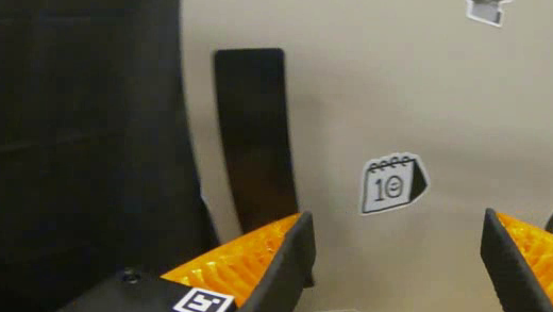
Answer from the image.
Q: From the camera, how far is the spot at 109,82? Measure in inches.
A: roughly 33.5in
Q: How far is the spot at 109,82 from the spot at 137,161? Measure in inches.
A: roughly 9.8in
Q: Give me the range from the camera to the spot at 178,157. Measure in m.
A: roughly 1.026m
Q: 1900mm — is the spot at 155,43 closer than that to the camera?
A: yes
